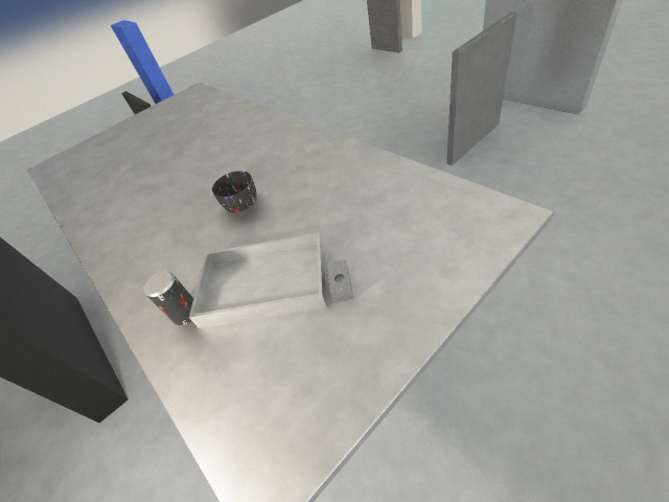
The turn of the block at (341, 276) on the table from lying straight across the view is 84 degrees.
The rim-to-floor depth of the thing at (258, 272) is 3.8 centimeters.
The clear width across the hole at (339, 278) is 2.2 centimeters.
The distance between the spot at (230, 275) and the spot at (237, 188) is 35.3 centimeters.
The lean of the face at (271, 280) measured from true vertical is 90 degrees.
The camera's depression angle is 47 degrees.
